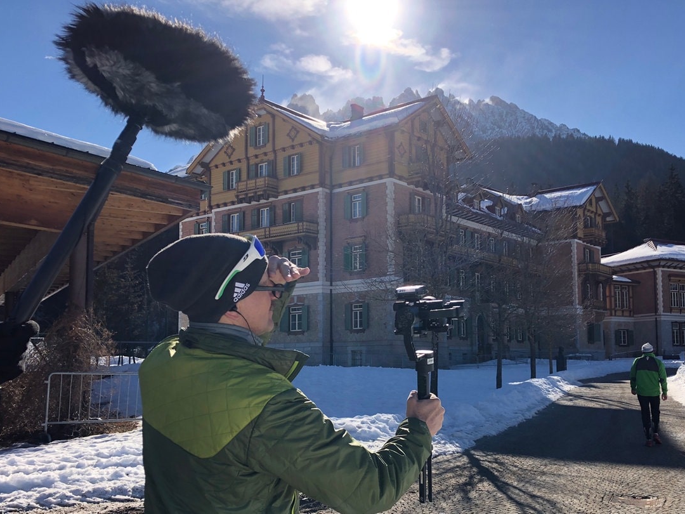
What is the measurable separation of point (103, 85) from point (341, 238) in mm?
34081

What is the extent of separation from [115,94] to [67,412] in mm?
9348

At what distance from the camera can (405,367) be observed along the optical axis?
33463 millimetres

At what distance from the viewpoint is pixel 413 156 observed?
3605 cm

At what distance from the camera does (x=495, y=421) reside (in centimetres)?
1477

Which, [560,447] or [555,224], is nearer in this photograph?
[560,447]

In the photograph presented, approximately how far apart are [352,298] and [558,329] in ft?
39.4

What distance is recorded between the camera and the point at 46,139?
396 inches

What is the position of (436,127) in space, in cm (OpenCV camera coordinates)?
(414, -569, 2803)

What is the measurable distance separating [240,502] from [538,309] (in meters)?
26.3

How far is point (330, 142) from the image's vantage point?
37.4 m

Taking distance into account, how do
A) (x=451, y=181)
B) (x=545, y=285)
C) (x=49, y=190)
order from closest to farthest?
1. (x=49, y=190)
2. (x=451, y=181)
3. (x=545, y=285)

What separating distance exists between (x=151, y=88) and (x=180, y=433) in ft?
5.96

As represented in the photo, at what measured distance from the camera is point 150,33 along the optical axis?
3127 millimetres

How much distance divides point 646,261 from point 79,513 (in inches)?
2375

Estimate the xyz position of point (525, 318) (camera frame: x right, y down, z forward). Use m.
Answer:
(7.58, 2.54, 26.30)

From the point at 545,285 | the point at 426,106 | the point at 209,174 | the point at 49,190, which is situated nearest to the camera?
the point at 49,190

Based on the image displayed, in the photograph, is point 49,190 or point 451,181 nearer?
point 49,190

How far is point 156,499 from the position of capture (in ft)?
6.96

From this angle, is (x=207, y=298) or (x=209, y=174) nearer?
(x=207, y=298)

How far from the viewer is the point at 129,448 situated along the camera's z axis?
9168 mm

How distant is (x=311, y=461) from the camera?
5.99 feet

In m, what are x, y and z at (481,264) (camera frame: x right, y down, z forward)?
(6.17, 0.32, 28.36)
